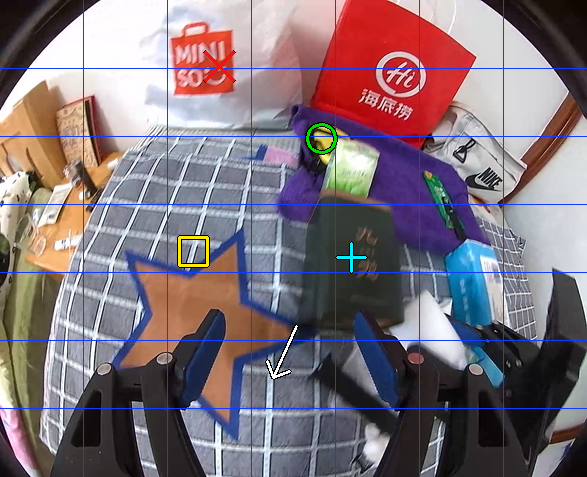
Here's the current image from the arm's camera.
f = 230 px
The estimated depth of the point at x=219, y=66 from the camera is 18.3 cm.
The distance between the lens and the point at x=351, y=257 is 17.2 cm.
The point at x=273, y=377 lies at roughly 17.4 cm from the camera.
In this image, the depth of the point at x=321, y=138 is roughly 28.7 cm.
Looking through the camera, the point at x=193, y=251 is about 20.9 cm away.
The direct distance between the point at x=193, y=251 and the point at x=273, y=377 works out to 14.0 cm.
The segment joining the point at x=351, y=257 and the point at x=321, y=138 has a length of 20.3 cm.
